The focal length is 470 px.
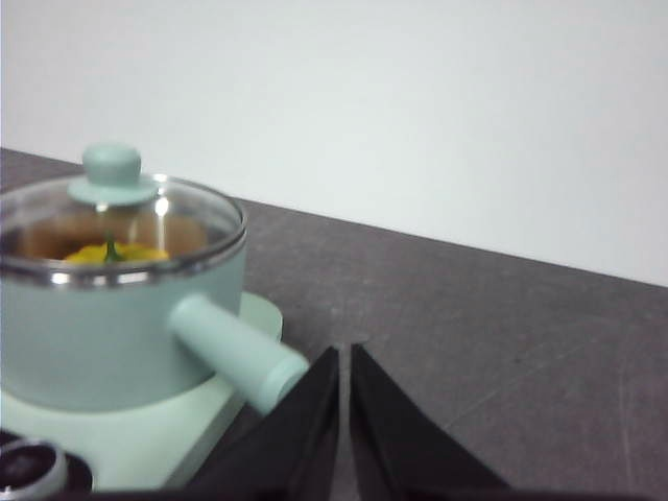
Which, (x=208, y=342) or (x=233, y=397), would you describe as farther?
(x=233, y=397)

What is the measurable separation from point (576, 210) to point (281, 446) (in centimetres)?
69.6

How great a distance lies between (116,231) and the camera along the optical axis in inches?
13.24

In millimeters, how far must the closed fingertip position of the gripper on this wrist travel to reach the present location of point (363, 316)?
380

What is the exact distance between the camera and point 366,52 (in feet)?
2.20

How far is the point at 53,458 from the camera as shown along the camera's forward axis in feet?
0.69

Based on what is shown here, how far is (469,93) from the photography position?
65.5 centimetres

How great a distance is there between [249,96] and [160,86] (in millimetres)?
157

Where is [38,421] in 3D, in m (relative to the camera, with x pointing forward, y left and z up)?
(0.250, 0.162, -0.092)

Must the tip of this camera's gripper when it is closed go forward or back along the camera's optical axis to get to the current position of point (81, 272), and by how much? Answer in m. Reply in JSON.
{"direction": "forward", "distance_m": 0.104}

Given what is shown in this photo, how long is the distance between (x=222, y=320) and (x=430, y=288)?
37.5 centimetres

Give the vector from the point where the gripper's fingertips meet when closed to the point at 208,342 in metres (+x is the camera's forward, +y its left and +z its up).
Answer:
(0.120, 0.070, -0.019)

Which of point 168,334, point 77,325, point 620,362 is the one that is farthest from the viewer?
point 620,362

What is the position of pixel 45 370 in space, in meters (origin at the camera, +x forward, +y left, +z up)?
(0.249, 0.156, -0.064)

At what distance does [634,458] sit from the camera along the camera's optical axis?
36.0 centimetres

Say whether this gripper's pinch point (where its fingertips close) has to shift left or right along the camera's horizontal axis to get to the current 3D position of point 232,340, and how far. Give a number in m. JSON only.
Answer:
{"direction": "left", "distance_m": 0.056}

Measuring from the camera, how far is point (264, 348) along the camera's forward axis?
22.6 cm

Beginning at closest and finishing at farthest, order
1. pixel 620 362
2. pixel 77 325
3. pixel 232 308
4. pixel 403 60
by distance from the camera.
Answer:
pixel 77 325
pixel 232 308
pixel 620 362
pixel 403 60

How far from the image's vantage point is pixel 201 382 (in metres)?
0.29

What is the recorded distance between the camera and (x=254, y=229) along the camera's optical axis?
68.2cm

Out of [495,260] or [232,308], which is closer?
[232,308]

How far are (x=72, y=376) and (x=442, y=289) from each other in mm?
426

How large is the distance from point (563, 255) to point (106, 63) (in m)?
0.78

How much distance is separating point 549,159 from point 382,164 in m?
0.24

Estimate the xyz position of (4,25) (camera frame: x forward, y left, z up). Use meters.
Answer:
(0.797, 0.577, 0.382)

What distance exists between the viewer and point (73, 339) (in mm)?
240

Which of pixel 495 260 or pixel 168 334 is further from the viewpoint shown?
pixel 495 260
